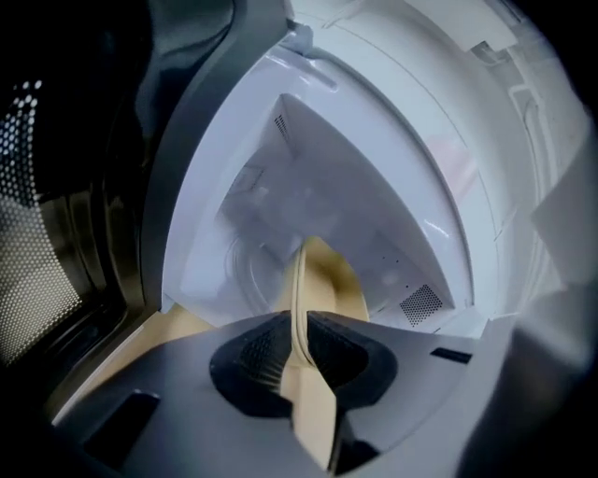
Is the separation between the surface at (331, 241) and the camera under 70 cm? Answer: Yes.
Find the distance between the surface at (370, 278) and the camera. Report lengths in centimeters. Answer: ~29.0 cm.
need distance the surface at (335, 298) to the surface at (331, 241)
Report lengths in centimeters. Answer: ~19.7 cm.
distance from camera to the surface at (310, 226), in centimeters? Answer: ~35.1 cm.
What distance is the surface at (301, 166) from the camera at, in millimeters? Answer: ~286 mm.
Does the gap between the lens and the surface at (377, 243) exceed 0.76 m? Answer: No.
